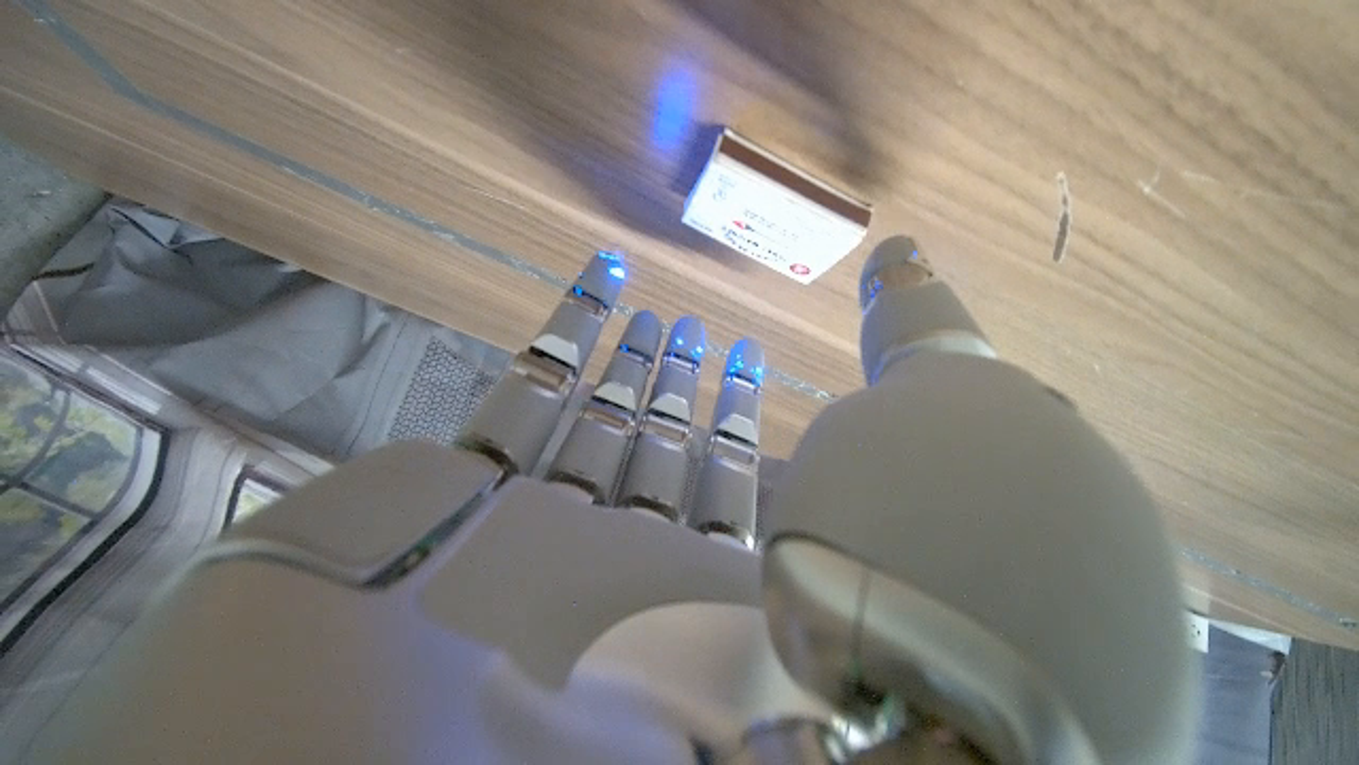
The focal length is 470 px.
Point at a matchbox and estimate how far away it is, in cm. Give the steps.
Location: (776, 207)
Endpoints: (702, 174), (849, 251)
Apparent span = √((849 - 702)² + (251 - 174)²) = 166 px
Physical span ≈ 5.4 cm
Distance = focal length × physical span / apparent span = 470 × 5.4 / 166 = 15.3 cm
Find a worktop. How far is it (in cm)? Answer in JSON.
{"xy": [1105, 319], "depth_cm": 17.1}
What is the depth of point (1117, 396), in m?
0.216
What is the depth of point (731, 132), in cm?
14.5
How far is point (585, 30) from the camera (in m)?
0.129
